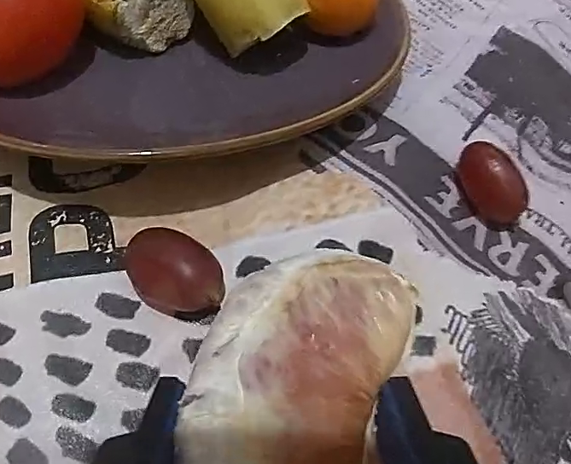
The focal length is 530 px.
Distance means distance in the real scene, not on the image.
Q1. What's the as-the-crow-flies distance from the spot at pixel 267,32 to the spot at pixel 160,348?
A1. Just about 4.3 in.

Q2. Does the spot at pixel 113,258 lie farther from the camera than the spot at pixel 368,361? Reply YES or NO.
A2. YES

Q3. State how much farther from the camera the spot at pixel 267,32 is than the spot at pixel 160,348.
A3. It's 1.5 in deeper.

